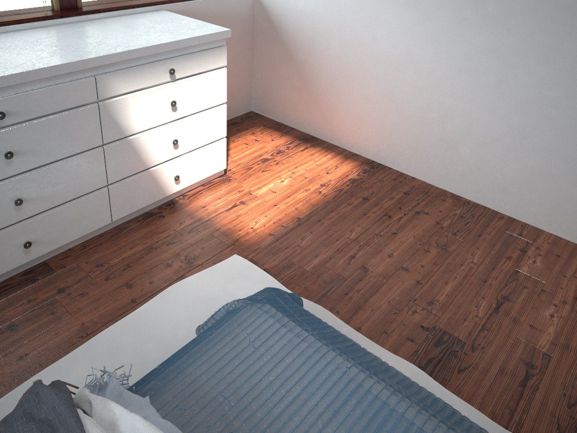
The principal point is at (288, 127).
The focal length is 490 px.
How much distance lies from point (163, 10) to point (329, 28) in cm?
103

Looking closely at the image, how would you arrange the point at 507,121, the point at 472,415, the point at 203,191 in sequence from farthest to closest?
the point at 203,191
the point at 507,121
the point at 472,415

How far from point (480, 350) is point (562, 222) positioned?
1.01 metres

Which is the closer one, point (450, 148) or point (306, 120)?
point (450, 148)

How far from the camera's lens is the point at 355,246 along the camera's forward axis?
7.88 ft

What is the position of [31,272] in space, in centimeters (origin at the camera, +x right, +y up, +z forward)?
(-110, -62, 211)

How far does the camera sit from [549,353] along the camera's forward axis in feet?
6.17

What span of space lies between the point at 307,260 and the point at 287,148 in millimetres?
1122

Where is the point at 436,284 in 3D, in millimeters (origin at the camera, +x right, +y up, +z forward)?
(659, -700, 2189)

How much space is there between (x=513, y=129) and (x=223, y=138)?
5.12ft

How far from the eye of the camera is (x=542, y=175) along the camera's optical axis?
253 centimetres

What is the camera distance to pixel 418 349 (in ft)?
6.10

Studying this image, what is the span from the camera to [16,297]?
1980 mm

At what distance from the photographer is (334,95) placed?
128 inches

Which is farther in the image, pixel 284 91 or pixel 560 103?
pixel 284 91

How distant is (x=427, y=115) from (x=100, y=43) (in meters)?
1.80

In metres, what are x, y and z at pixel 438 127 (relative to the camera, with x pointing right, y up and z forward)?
(0.86, 0.00, 2.84)

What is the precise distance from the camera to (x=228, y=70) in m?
3.50

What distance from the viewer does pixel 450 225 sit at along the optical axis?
2.60m

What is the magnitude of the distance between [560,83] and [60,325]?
2421mm

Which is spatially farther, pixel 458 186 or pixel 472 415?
pixel 458 186

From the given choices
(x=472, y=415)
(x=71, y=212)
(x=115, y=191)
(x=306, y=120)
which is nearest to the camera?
(x=472, y=415)

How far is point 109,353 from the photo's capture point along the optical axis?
68.8 inches
